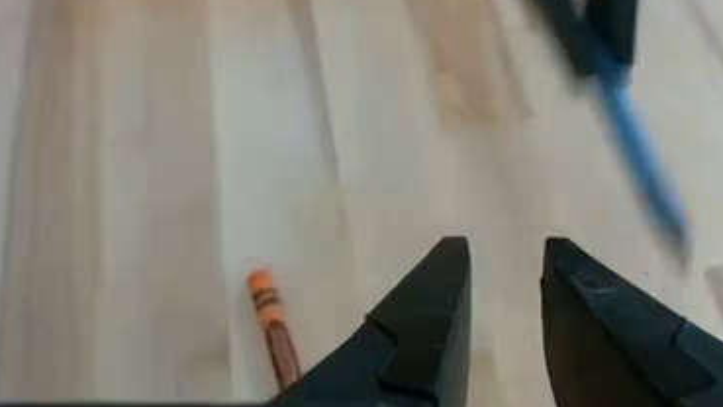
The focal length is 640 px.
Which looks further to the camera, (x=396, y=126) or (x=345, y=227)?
(x=396, y=126)

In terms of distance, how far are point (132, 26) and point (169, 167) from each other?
0.078 metres

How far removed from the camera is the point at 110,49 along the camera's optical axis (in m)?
0.292

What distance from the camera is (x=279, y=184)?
258 mm

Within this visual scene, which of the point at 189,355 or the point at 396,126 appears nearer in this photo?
the point at 189,355

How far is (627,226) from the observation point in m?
0.243

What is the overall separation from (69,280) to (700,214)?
24.0 cm

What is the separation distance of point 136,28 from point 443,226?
166 mm

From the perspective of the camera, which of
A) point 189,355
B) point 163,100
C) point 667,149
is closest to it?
point 189,355

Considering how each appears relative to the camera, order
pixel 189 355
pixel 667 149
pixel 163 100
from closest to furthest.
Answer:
pixel 189 355
pixel 667 149
pixel 163 100

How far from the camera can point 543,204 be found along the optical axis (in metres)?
0.249

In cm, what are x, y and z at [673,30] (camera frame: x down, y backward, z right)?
(-8.4, -28.7, 15.1)

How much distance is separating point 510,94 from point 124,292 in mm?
171

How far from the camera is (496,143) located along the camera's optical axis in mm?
262

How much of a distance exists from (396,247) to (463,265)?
5.92 inches

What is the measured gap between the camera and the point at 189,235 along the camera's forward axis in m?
0.250

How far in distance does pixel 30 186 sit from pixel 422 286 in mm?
222

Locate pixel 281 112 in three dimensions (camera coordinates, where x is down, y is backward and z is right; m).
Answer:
(-0.038, -0.274, -0.033)

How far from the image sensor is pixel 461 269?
0.091 meters

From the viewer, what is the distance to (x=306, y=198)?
0.255 m

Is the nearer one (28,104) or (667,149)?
(667,149)

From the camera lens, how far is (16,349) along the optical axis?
234 millimetres

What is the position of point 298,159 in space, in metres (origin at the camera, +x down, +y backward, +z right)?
(-0.018, -0.263, -0.024)
